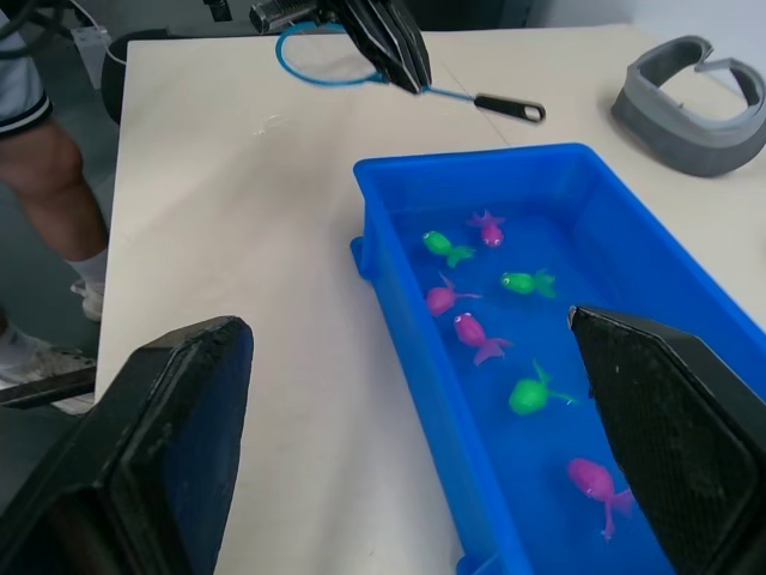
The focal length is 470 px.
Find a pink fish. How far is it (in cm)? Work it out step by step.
Position in the image: (469, 330)
Edges: (455, 326), (497, 356)
Apparent span = sqrt((497 - 455)^2 + (356 - 326)^2) = 52 px
Real span ≈ 3.3 cm
Distance from the camera = focal length * real span / apparent span = 470 * 3.3 / 52 = 29.8 cm
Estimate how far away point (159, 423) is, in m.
0.06
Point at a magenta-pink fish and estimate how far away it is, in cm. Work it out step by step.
Position in the image: (493, 236)
Edges: (478, 214), (503, 239)
Apparent span = sqrt((503 - 478)^2 + (239 - 214)^2) = 35 px
Real span ≈ 2.7 cm
Distance from the camera = focal length * real span / apparent span = 470 * 2.7 / 35 = 36.3 cm
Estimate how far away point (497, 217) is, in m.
0.38
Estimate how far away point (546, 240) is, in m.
0.38
